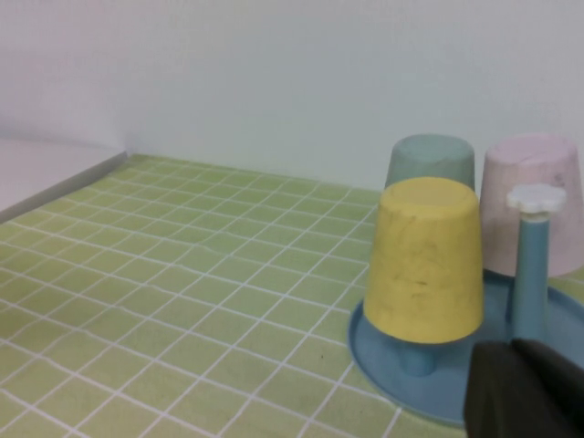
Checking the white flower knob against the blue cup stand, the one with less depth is the white flower knob.
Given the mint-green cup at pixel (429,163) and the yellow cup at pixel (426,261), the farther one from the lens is the mint-green cup.
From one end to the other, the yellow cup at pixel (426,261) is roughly 10 cm.
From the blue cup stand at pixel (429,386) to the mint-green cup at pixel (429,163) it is 15 cm.
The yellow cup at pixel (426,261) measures 7 cm across.
